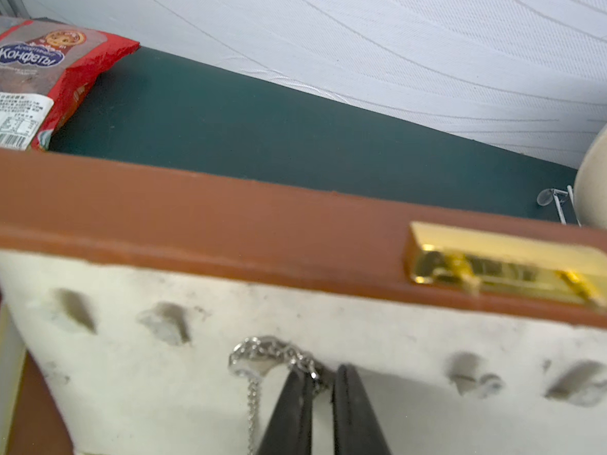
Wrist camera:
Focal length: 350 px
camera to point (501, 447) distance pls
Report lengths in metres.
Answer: Looks like 0.114 m.
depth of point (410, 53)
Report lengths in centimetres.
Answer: Estimated at 40.1 cm.
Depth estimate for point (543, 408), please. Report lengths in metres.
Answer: Around 0.102 m.
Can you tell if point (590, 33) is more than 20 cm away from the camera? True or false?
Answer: true
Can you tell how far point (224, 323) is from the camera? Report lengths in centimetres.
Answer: It's 9.1 cm away.
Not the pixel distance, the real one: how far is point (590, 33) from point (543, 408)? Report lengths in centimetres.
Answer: I'd say 40.1 cm.
